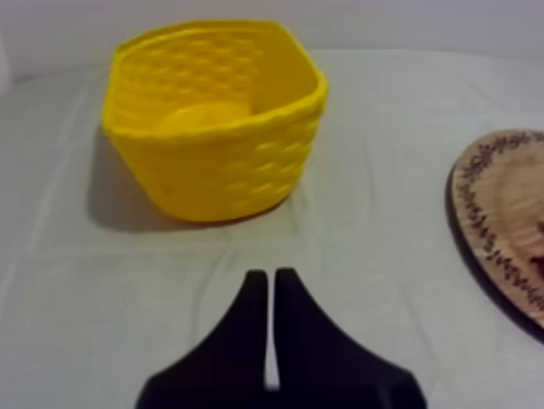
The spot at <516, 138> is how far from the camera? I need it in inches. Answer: Depth: 18 in.
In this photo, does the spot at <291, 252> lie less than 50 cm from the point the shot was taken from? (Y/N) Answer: Y
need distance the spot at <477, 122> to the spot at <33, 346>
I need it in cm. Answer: About 58 cm, straight-line.
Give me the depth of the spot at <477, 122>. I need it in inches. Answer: The camera is 20 in from the spot at <477, 122>.
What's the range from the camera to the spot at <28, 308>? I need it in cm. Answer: Approximately 31 cm.
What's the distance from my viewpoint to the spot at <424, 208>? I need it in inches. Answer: Roughly 16 in from the viewpoint.
